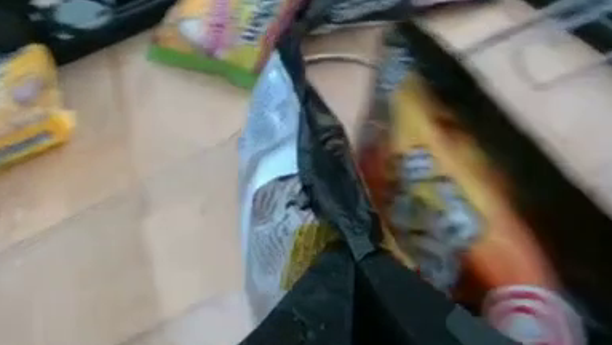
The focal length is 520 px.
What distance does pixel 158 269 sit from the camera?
0.950 feet

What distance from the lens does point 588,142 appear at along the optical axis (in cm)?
28.6

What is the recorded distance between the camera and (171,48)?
1.312 ft

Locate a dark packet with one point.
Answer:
[317, 162]

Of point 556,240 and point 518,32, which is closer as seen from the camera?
point 556,240

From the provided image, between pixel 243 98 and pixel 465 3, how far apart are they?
17.9 cm

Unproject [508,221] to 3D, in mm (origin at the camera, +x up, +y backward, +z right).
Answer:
(-12, -129, 50)

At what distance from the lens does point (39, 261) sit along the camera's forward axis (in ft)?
1.021

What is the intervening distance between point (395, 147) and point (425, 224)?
1.05 inches

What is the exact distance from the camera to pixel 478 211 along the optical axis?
0.133 metres

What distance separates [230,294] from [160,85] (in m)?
0.199

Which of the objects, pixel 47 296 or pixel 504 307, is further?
pixel 47 296

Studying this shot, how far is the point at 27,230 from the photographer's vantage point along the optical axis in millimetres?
329

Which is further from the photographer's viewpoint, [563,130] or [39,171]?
[39,171]

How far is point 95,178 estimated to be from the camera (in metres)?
0.348

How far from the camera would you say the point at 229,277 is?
0.907 ft

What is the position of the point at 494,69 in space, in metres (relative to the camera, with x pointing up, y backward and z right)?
(0.067, -0.338, 0.122)
